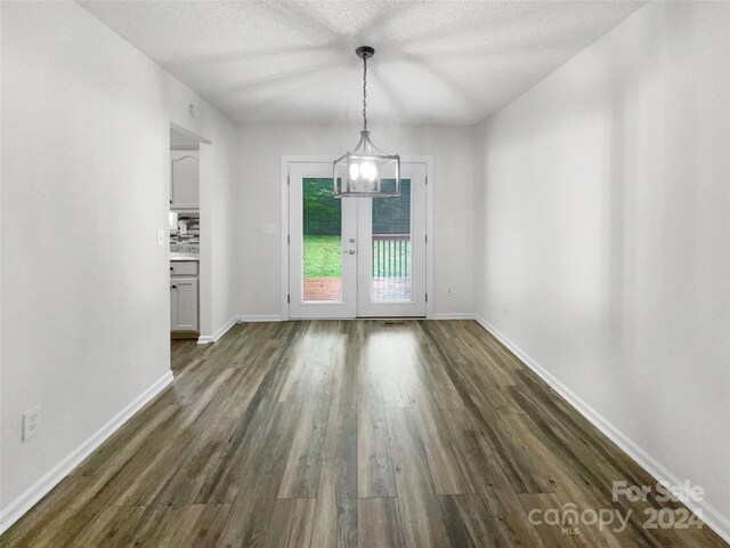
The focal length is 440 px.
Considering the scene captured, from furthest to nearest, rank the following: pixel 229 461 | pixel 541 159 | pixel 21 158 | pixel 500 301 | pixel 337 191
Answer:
1. pixel 500 301
2. pixel 541 159
3. pixel 337 191
4. pixel 229 461
5. pixel 21 158

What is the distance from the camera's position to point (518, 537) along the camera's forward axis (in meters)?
1.74

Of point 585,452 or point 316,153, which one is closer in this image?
point 585,452

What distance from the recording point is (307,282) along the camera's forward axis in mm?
5707

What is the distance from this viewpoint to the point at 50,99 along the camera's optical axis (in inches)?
83.7

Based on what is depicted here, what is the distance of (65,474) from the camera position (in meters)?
2.19

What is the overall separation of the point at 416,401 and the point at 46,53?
2858mm

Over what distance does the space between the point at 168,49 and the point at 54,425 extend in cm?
242

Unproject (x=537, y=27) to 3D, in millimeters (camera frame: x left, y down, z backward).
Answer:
(-1052, -1497, -2699)

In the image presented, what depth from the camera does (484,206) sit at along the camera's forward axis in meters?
5.30

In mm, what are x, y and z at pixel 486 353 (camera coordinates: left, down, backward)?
(-1162, 759, -4242)

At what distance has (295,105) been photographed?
179 inches

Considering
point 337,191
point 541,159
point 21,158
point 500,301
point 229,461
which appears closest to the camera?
point 21,158

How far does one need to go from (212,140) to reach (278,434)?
3.18 m

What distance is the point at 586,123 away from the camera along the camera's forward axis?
9.51 feet

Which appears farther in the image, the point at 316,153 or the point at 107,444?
the point at 316,153

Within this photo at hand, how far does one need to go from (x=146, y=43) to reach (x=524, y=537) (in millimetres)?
3463

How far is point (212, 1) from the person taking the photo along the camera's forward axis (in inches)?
94.3

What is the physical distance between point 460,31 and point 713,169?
5.43 feet

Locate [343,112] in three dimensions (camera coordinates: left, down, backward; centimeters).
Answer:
(23, -176, -484)

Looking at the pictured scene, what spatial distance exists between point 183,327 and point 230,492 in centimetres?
302

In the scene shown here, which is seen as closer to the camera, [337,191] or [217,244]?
[337,191]

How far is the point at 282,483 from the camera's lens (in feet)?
6.89
